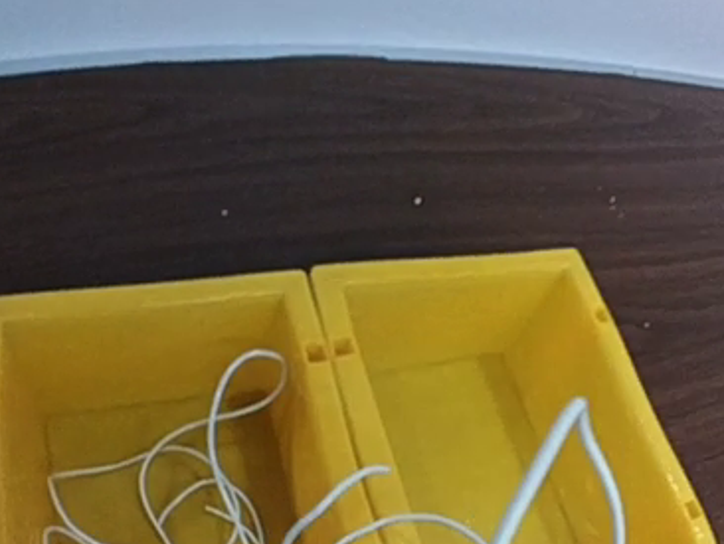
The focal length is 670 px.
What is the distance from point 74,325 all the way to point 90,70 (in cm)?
24.4

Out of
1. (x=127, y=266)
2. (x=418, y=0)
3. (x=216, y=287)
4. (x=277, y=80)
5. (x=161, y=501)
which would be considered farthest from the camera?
(x=418, y=0)

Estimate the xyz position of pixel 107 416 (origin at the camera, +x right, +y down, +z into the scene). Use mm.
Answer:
(-110, 60, 267)

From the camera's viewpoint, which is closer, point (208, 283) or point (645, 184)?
point (208, 283)

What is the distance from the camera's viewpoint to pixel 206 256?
1.085 feet

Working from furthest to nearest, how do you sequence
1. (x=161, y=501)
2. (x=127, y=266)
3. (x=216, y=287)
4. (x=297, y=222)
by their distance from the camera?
(x=297, y=222) > (x=127, y=266) > (x=161, y=501) > (x=216, y=287)

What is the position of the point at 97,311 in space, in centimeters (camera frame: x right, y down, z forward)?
(-8.9, 1.2, 21.4)

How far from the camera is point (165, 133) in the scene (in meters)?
0.375

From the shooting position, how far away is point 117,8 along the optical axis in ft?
1.317

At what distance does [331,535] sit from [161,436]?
0.099 m

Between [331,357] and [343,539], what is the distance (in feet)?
0.201

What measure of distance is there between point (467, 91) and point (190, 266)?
9.62 inches

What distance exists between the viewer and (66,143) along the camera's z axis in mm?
355

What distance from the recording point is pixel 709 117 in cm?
53.7

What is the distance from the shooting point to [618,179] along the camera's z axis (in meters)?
0.445

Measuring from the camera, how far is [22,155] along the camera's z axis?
0.343 metres

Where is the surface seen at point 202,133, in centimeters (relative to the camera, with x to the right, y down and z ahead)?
(-9.5, -8.1, 38.1)

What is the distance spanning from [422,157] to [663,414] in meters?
0.211

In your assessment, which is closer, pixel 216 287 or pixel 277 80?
pixel 216 287

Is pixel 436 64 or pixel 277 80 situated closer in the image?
pixel 277 80

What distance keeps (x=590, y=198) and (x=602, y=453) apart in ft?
0.708

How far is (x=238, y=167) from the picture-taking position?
1.216 feet

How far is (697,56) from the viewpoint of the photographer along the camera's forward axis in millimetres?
582
